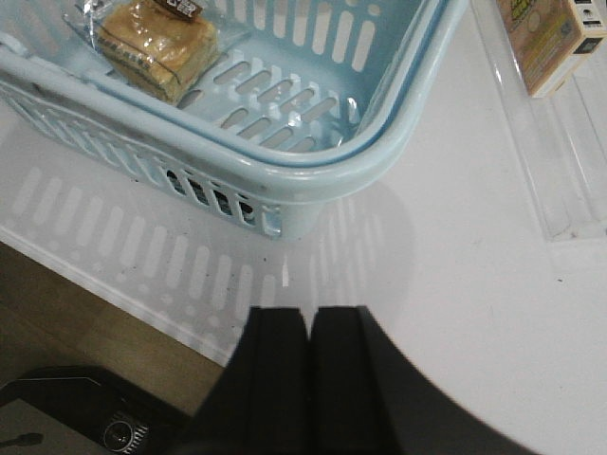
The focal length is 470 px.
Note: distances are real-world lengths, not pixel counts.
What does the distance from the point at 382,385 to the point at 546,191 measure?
393 mm

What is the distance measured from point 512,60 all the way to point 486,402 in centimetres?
32.1

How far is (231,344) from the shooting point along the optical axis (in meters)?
0.349

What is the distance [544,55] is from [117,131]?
37.4 centimetres

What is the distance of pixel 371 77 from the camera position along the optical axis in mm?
400

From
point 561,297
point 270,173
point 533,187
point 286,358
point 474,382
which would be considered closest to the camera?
point 286,358

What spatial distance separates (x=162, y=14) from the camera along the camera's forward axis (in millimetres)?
385

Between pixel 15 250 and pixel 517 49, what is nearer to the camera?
pixel 15 250

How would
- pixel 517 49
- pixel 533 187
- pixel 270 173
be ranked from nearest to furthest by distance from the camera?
1. pixel 270 173
2. pixel 533 187
3. pixel 517 49

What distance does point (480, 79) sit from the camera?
1.490 feet

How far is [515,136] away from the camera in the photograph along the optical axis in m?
0.432

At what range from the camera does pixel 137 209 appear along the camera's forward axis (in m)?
0.382

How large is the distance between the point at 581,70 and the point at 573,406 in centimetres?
31.6

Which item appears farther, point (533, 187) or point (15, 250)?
point (533, 187)

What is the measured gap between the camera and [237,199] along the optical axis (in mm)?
305

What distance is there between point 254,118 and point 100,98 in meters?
0.222

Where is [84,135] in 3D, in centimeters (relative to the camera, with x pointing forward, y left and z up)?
(32.1, 14.7, 5.6)

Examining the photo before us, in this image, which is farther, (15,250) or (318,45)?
(318,45)

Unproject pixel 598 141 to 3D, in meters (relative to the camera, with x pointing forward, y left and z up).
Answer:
(0.436, -0.276, 0.069)

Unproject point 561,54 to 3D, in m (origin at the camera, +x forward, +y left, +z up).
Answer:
(0.392, -0.217, 0.135)

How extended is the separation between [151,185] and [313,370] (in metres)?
0.324

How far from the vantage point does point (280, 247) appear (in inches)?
14.93

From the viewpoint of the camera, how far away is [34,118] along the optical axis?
0.360m
